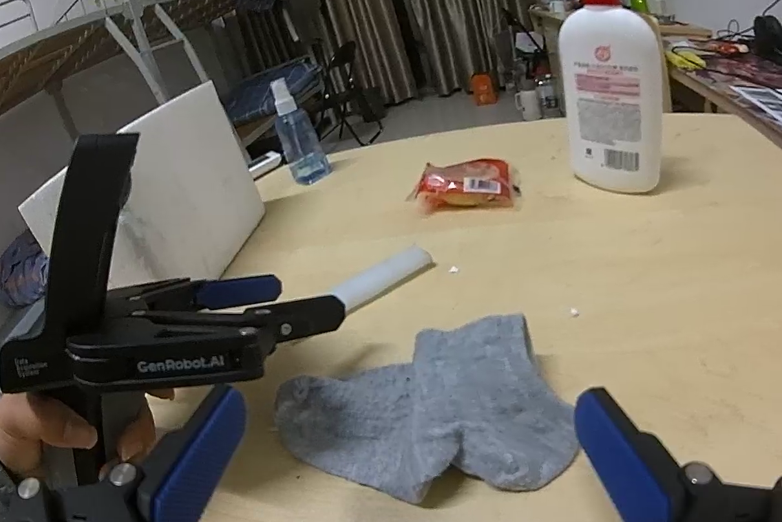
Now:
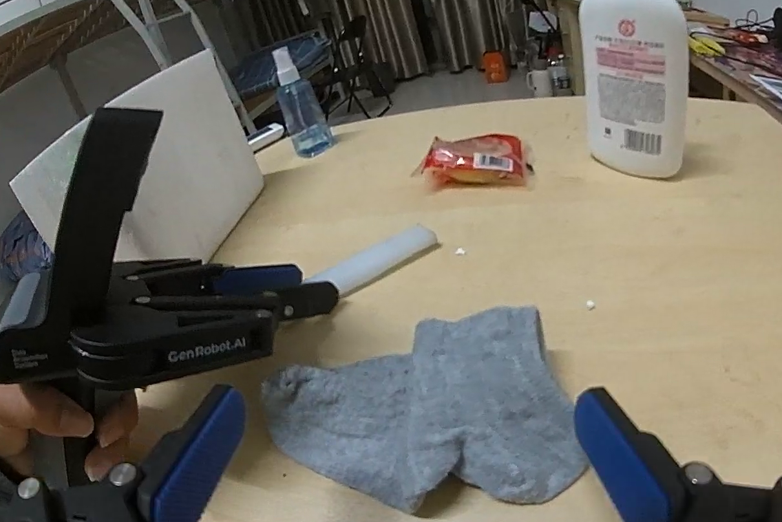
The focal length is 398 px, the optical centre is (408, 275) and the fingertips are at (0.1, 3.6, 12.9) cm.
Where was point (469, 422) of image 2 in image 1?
[466, 417]
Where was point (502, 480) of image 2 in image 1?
[498, 468]
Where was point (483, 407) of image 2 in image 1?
[478, 404]
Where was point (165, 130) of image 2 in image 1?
[156, 158]
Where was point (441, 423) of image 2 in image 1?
[441, 418]
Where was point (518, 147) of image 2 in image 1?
[505, 170]
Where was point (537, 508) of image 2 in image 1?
[532, 495]
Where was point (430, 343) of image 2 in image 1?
[428, 351]
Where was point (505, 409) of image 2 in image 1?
[497, 405]
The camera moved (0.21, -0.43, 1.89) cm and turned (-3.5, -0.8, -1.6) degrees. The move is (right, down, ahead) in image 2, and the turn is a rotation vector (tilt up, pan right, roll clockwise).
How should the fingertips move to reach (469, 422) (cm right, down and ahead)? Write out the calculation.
Match in image 1: (466, 417)
Lens distortion: small
Without the rotation = (466, 417) rotated by (3.5, 0.8, 1.6) degrees = (467, 392)
Disparity in y = 392 - 422 = -30 px
Pixels from centre = 392 - 275 = 117 px
Depth = (focal length * move down - pixels from centre * move ahead) / disparity = (398 * (-0.43) - 117 * 1.89) / (-30) = (-171.14 - 221.13) / (-30) = -392.27 / (-30) = 13.1 cm
Right of the camera ~ 2.1 cm
Down from the camera ~ 5.1 cm
Offset = (right, down, depth) - fingertips = (2.1, 5.1, 13.1) - (0.1, 3.6, 12.9) = (2.0, 1.5, 0.2) cm
Between the fingers? maybe
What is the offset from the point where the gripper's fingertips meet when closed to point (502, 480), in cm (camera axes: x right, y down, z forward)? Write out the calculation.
Match in image 1: (498, 468)
Lens distortion: significant, but it mostly cancels in the depth
Without the rotation = (498, 468) rotated by (3.5, 0.8, 1.6) degrees = (496, 442)
Disparity in y = 442 - 480 = -38 px
Pixels from centre = 442 - 275 = 167 px
Depth = (focal length * move down - pixels from centre * move ahead) / disparity = (398 * (-0.43) - 167 * 1.89) / (-38) = (-171.14 - 315.63) / (-38) = -486.77 / (-38) = 12.8 cm
Right of the camera ~ 3.4 cm
Down from the camera ~ 7.4 cm
Offset = (right, down, depth) - fingertips = (3.4, 7.4, 12.8) - (0.1, 3.6, 12.9) = (3.3, 3.8, -0.1) cm
Between the fingers? no
